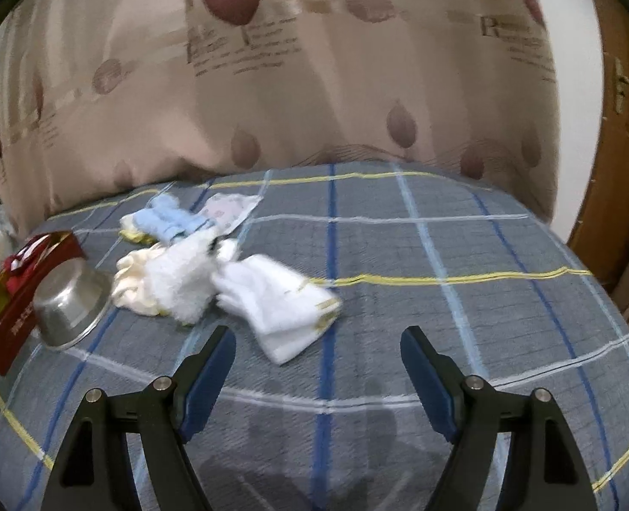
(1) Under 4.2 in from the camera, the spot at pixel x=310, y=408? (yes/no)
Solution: No
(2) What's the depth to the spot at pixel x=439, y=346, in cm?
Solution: ~16.2 cm
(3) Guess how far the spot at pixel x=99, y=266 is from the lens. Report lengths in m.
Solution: ~0.265 m
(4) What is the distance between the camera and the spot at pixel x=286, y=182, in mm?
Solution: ~395 mm
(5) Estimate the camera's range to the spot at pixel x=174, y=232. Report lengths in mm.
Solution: ~233 mm
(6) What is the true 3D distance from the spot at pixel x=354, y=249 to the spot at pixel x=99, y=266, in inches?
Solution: ~12.9 in
